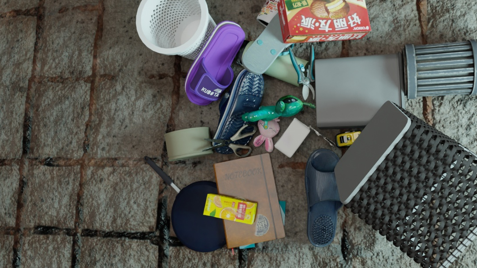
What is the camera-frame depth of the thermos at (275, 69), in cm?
113.8
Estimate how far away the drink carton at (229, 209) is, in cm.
108.9
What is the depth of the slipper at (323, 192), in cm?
102.5
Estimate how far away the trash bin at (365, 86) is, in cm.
106.6
